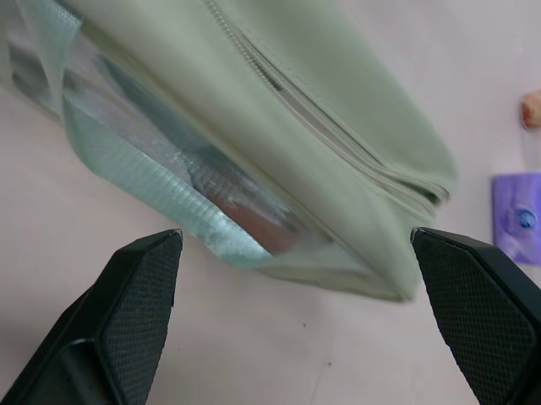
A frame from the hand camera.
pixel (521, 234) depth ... 0.42m
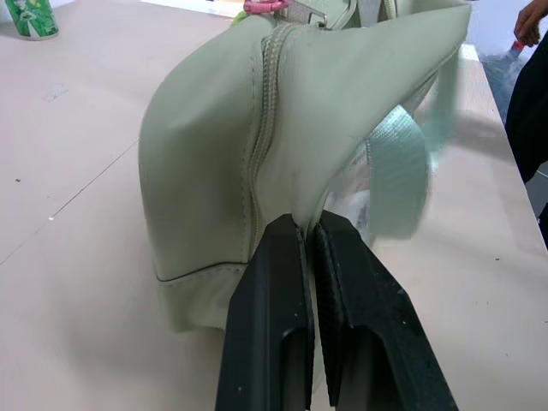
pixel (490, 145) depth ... 0.39m
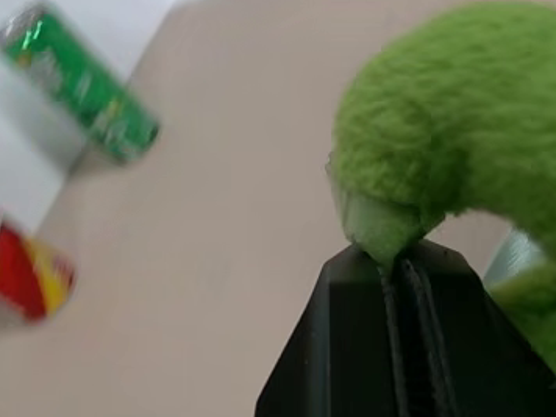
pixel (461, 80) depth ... 0.07m
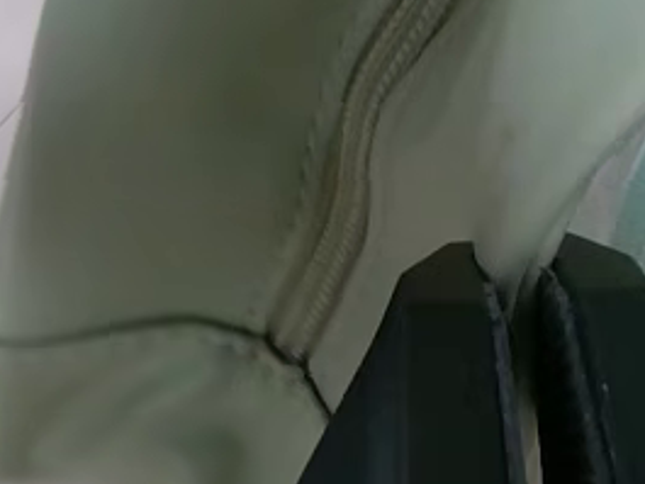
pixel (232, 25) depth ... 0.11m
